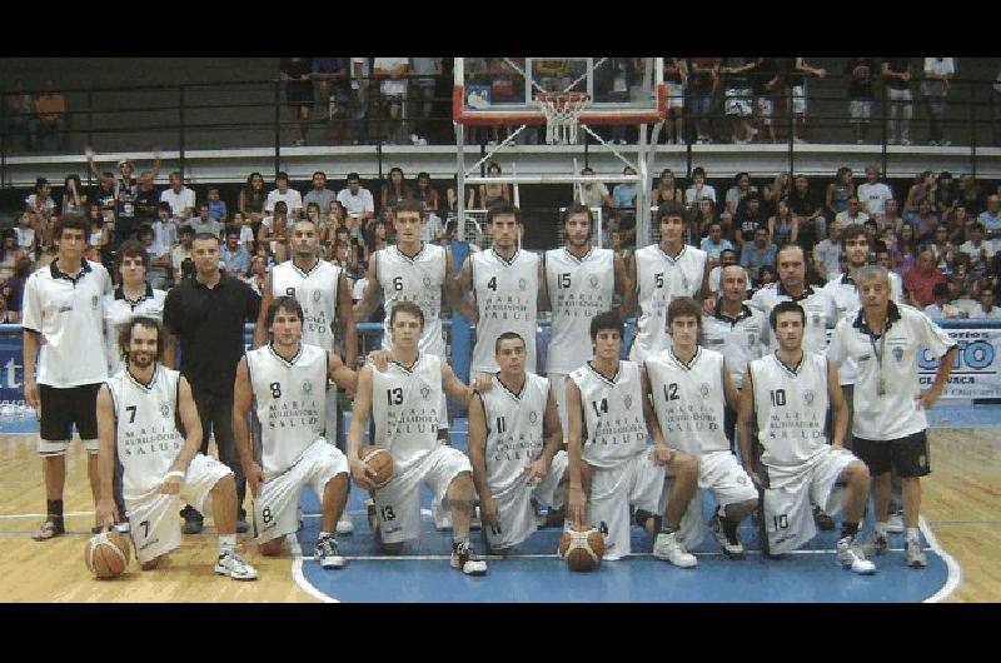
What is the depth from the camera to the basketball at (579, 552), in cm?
642.6
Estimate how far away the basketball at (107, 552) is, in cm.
625.8
